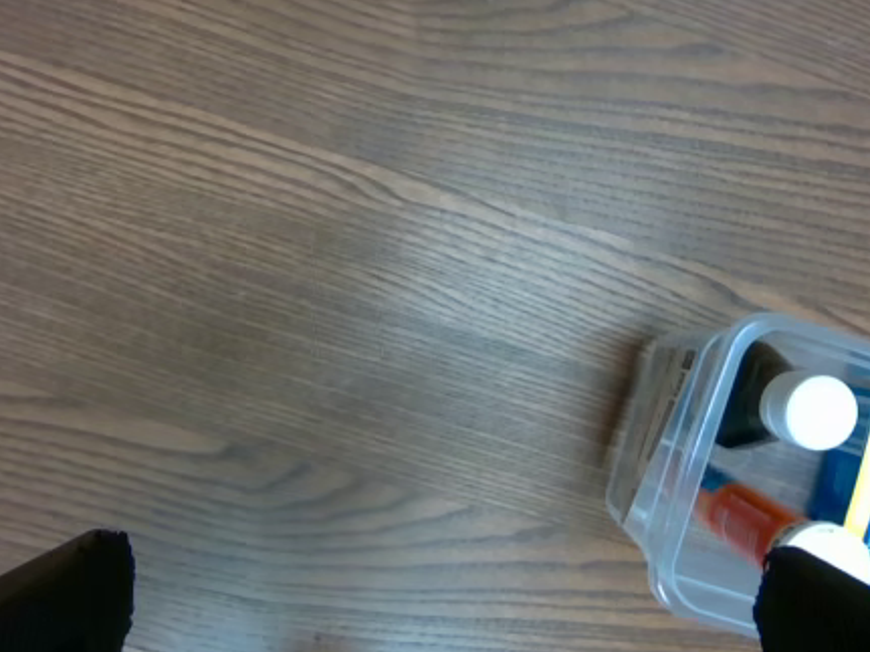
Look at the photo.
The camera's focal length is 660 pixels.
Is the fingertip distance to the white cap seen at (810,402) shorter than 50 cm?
Yes

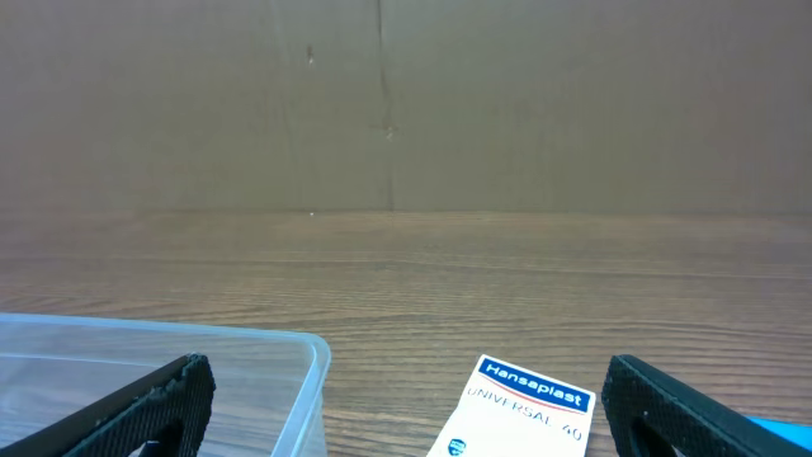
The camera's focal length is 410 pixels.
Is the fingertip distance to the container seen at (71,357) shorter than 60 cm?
Yes

